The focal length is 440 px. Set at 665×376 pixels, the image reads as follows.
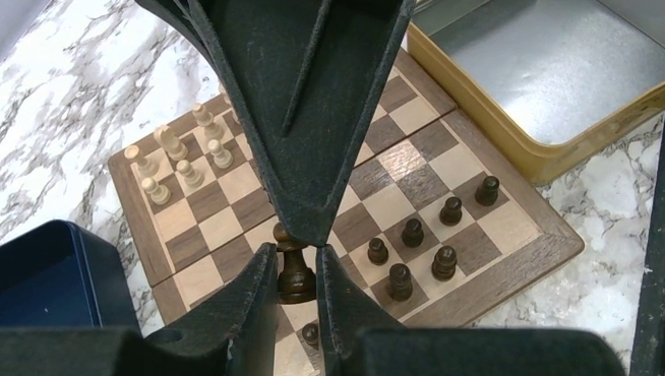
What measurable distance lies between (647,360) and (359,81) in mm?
293

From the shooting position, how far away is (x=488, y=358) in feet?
0.107

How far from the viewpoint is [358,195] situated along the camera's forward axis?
34.7cm

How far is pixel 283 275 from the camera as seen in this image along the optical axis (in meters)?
0.143

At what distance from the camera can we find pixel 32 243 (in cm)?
35.1

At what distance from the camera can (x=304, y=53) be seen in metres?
0.134

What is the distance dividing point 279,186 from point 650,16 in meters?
0.405

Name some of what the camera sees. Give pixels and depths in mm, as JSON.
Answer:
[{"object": "board", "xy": [507, 227], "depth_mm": 319}]

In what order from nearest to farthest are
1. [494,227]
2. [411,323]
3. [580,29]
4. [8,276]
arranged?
[411,323] < [494,227] < [8,276] < [580,29]

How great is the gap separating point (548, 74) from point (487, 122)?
97mm

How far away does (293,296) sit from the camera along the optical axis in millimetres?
143

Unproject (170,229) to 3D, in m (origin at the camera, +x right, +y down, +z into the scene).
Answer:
(-0.135, 0.034, 0.359)

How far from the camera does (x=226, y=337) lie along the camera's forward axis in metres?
0.072

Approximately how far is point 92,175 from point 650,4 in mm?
528

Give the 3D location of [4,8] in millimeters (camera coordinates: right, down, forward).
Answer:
(-413, -226, 541)

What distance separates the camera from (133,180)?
1.273 feet

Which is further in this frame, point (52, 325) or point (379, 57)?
point (52, 325)

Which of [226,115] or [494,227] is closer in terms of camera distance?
[494,227]
